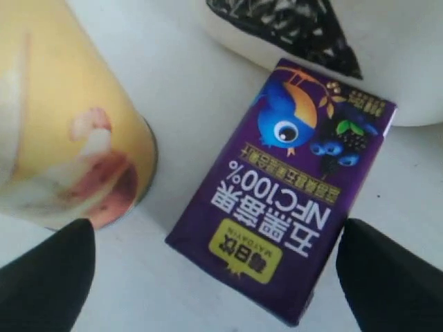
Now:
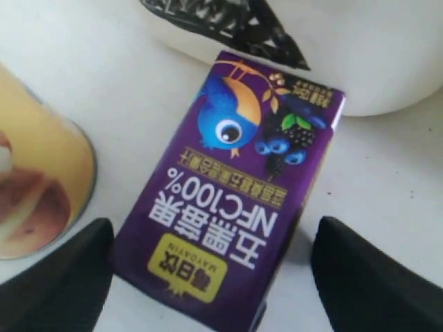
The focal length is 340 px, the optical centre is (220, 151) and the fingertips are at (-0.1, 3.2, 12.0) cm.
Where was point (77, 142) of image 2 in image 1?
[146, 132]
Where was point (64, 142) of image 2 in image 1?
[141, 131]
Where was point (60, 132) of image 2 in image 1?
[138, 123]
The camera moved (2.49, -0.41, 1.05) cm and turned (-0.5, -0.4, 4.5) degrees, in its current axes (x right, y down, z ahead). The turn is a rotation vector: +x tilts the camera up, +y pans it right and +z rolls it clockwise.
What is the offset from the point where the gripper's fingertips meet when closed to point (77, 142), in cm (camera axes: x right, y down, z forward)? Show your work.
Match in image 1: (146, 132)
Lens distortion: small
With the camera's turn undone = (146, 132) rotated by (0.5, 0.4, -4.5) degrees = (147, 135)
Shift in x = 147 − 77 = 70 px
Pixels from centre = 147 − 220 = -73 px
Depth = (focal length × move right − pixels from centre × move ahead) ÷ shift = (340 × 2.49 − (-73) × 1.05) ÷ 70 = (846.6 − (-76.65)) ÷ 70 = 923.25 ÷ 70 = 13.2 cm
Right of the camera = (x − centre x) × depth ÷ focal length = (77 − 220) × 13.2 ÷ 340 = -5.6 cm
Down from the camera = (y − centre y) × depth ÷ focal length = (142 − 151) × 13.2 ÷ 340 = -0.3 cm
Offset = (right, down, depth) − fingertips = (-5.6, -0.3, 13.2) − (-0.1, 3.2, 12.0) = (-5.5, -3.5, 1.2) cm
Would the fingertips close on that exact spot? no
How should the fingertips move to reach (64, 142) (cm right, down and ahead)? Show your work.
Match in image 1: (141, 131)
Lens distortion: small
With the camera's turn undone = (141, 131) rotated by (0.5, 0.4, -4.5) degrees = (142, 134)
Shift in x = 142 − 64 = 78 px
Pixels from centre = 142 − 220 = -78 px
Depth = (focal length × move right − pixels from centre × move ahead) ÷ shift = (340 × 2.49 − (-78) × 1.05) ÷ 78 = (846.6 − (-81.9)) ÷ 78 = 928.5 ÷ 78 = 11.9 cm
Right of the camera = (x − centre x) × depth ÷ focal length = (64 − 220) × 11.9 ÷ 340 = -5.5 cm
Down from the camera = (y − centre y) × depth ÷ focal length = (142 − 151) × 11.9 ÷ 340 = -0.3 cm
Offset = (right, down, depth) − fingertips = (-5.5, -0.3, 11.9) − (-0.1, 3.2, 12.0) = (-5.4, -3.5, -0.1) cm
Would the fingertips close on that exact spot? no
